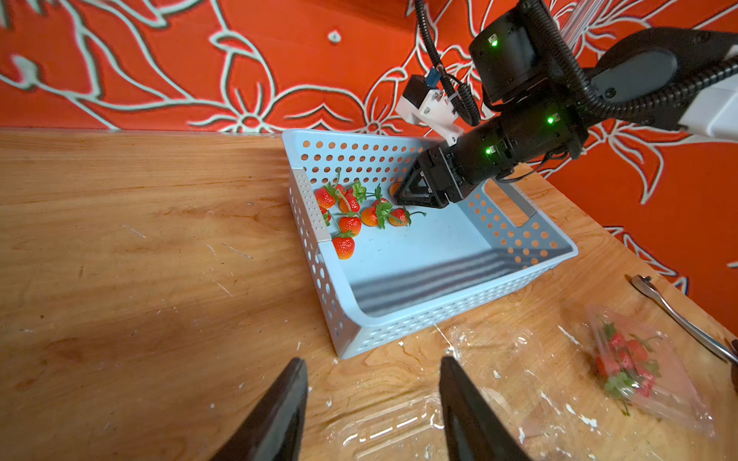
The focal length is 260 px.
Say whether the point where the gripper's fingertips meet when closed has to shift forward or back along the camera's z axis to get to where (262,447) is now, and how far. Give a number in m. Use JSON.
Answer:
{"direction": "back", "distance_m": 0.034}

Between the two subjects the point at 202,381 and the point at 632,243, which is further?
the point at 632,243

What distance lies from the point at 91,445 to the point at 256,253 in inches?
5.84

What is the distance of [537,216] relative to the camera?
1.065 feet

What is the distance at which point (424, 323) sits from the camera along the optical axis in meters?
0.24

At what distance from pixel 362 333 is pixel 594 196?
719 mm

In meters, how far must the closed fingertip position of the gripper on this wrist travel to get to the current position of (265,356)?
0.14

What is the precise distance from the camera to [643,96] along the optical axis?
19.0cm

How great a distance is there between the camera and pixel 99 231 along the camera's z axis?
0.22 m

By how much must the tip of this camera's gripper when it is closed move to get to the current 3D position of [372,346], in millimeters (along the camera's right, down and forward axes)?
(0, 47, 122)

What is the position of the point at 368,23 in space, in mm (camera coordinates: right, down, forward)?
(-5, -282, 388)

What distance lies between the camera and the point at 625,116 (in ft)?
0.65

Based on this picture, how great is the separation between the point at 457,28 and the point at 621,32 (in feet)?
1.25

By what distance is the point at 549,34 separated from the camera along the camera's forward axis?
196 millimetres

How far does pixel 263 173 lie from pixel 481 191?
31.0 cm

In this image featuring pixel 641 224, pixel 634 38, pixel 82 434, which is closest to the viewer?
pixel 82 434

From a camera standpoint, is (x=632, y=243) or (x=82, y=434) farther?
(x=632, y=243)

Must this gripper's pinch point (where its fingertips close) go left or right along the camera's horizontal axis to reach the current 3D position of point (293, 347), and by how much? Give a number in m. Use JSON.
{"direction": "left", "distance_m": 0.064}

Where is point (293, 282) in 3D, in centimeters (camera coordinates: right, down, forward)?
(-7.5, 5.3, 24.7)

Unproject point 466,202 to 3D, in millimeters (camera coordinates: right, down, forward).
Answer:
(151, -32, 412)

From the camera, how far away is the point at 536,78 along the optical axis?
0.719ft

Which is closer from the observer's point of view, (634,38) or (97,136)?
(634,38)

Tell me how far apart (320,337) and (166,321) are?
0.381ft

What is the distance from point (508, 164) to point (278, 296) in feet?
0.85

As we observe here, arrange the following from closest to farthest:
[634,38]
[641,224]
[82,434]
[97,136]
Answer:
[82,434]
[634,38]
[97,136]
[641,224]

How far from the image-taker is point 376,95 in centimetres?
47.5

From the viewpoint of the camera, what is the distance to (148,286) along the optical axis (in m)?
0.21
